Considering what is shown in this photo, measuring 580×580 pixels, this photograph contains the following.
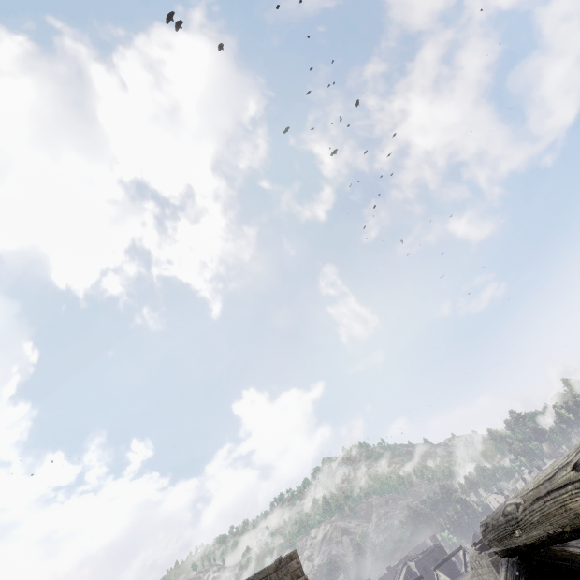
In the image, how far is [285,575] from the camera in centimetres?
1745

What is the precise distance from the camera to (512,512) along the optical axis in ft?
9.92

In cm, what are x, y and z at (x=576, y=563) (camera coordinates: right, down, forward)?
(307, 293, 325)

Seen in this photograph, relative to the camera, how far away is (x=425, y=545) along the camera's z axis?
73.0 meters

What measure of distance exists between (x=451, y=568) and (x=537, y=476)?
6572 cm

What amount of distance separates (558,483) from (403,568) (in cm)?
6886

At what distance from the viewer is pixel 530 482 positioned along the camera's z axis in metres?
2.73

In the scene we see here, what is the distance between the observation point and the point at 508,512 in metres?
3.10

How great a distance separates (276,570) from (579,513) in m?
21.7

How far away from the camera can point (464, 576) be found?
3602 centimetres

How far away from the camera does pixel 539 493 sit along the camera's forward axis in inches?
99.1

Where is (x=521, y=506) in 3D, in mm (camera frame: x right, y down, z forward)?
(2162, 2020, 2829)

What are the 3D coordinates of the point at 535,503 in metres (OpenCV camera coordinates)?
(2.10, 1.83, 2.59)

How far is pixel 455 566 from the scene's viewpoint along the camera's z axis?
1962 inches

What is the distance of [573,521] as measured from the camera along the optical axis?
224 cm

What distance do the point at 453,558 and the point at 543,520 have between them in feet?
293
